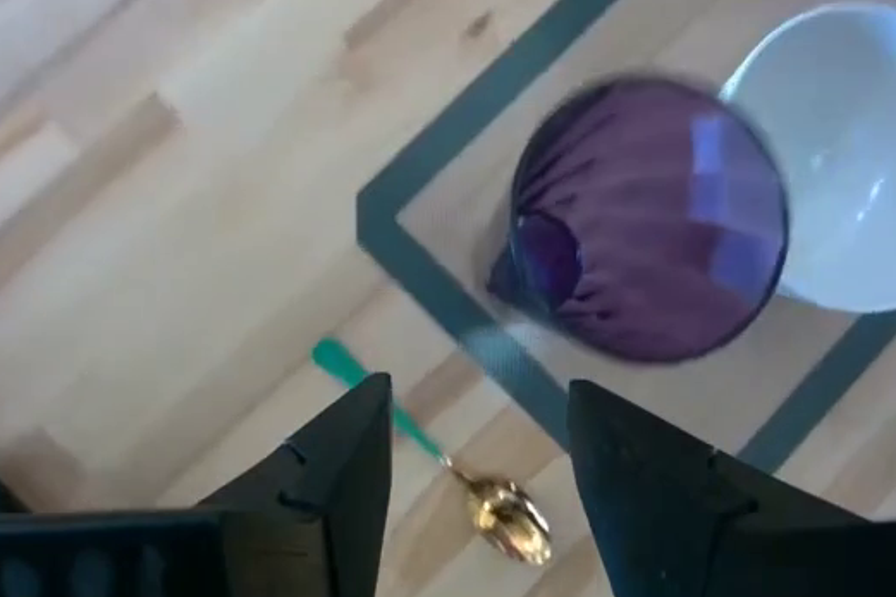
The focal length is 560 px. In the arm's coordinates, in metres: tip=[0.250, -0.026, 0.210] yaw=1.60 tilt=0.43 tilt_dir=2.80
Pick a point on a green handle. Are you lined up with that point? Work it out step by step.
Green handle: at (379, 396)
Going straight down, the gripper lands at: (394, 358)
Error right in the image: about -0.022 m
Error up in the image: about 0.003 m
Image right, in the arm's axes = (cos(yaw), sin(yaw)) = (cos(1.60), sin(1.60)) = (-0.029, 1.000)
Image up, in the arm's axes = (-sin(yaw), cos(yaw)) = (-1.000, -0.029)
Move = error right * image right + error up * image up = -0.022 * (-0.029, 1.000) + 0.003 * (-1.000, -0.029) = (-0.002, -0.022) m
Goal = tip + move = (0.250, -0.026) + (-0.002, -0.022) = (0.248, -0.048) m
Distance to move = sqrt((-0.002)^2 + (-0.022)^2) = 0.022 m
Lined up (within 0.02 m)? 0.022 >= 0.02, so no
